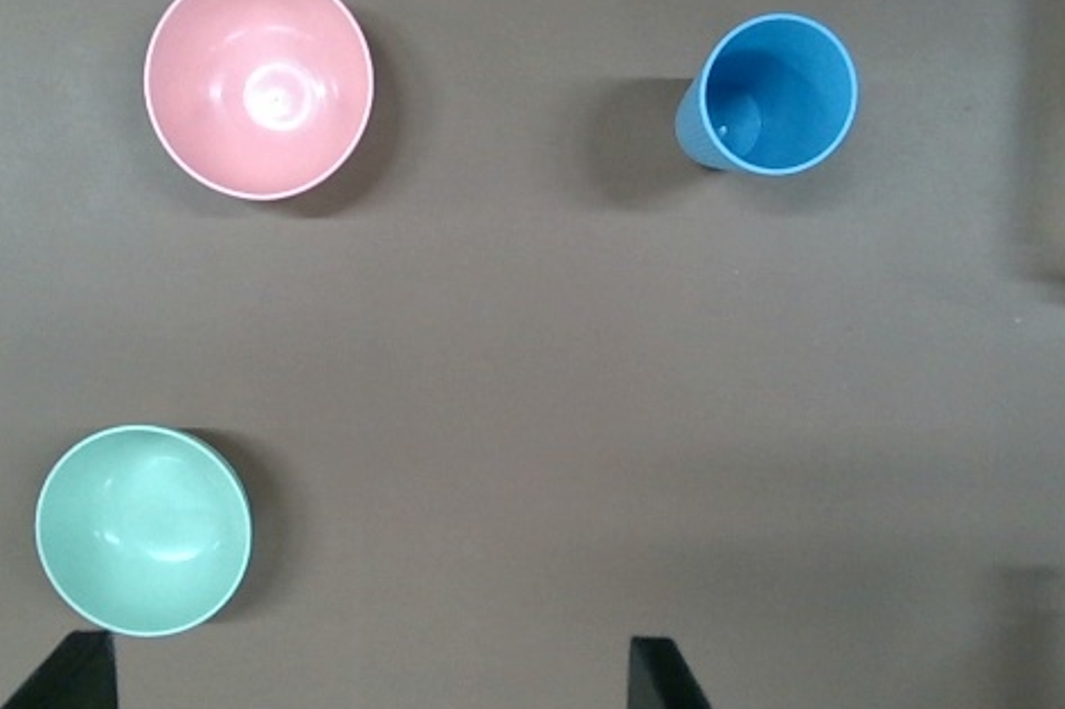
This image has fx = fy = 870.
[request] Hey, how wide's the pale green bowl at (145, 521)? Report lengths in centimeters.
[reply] about 13.2 cm
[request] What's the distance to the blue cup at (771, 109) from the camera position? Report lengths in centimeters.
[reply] about 53.9 cm
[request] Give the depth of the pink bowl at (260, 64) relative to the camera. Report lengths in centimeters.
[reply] about 54.9 cm
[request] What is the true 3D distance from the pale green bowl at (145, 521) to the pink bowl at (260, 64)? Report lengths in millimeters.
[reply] about 309 mm
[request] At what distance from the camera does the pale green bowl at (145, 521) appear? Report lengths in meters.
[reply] about 0.581 m
